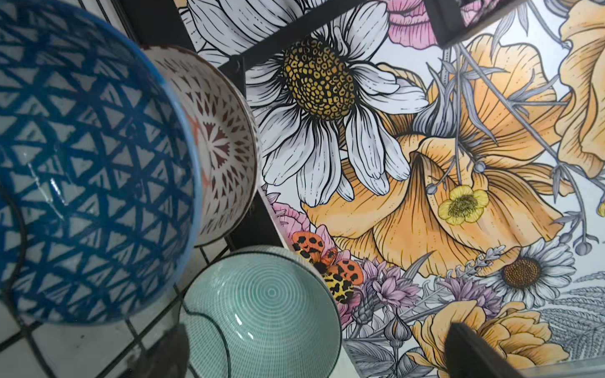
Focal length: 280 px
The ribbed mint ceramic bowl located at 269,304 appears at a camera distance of 223 millimetres.
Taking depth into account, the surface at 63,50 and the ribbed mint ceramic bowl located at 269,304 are 187 millimetres apart.
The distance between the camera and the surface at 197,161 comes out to 103 millimetres.
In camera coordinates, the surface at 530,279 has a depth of 405 millimetres.
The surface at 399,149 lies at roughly 364 millimetres from the camera.
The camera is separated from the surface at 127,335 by 164 millimetres.
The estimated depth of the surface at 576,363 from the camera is 444 millimetres.
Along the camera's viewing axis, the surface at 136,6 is 217 millimetres out.
